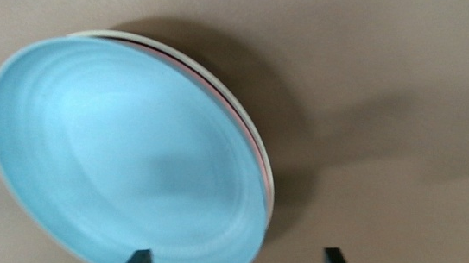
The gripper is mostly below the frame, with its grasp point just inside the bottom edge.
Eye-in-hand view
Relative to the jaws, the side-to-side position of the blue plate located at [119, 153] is 9.4 cm to the left.
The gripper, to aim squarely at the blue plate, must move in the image up.
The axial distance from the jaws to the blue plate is 9.0 cm.
